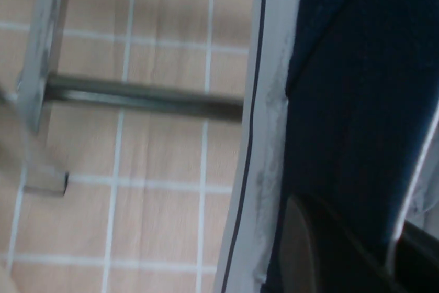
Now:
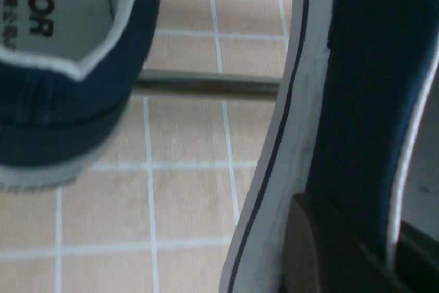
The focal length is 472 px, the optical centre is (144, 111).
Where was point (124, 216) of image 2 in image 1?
hidden
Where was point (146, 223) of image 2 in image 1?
hidden
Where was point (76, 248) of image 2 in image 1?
hidden
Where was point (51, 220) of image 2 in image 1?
hidden
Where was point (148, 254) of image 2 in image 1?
hidden
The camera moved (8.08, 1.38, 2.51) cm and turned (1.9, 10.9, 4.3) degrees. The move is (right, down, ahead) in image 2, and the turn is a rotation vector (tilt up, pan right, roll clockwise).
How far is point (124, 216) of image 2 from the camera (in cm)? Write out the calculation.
In image 1: hidden, so can't triangulate
Estimated depth ≈ 25.7 cm
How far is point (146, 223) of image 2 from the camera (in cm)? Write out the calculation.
In image 1: hidden, so can't triangulate
Estimated depth ≈ 25.9 cm
